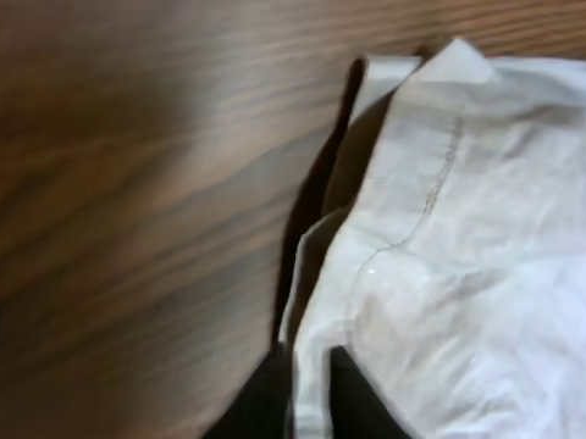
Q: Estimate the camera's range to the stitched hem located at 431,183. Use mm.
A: Roughly 181 mm
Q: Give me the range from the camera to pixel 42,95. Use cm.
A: Roughly 13.6 cm
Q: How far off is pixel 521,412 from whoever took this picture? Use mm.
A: Roughly 236 mm
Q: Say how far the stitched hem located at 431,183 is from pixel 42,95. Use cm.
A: Roughly 15.7 cm
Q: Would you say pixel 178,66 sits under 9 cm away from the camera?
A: No
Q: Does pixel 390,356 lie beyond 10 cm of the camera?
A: Yes
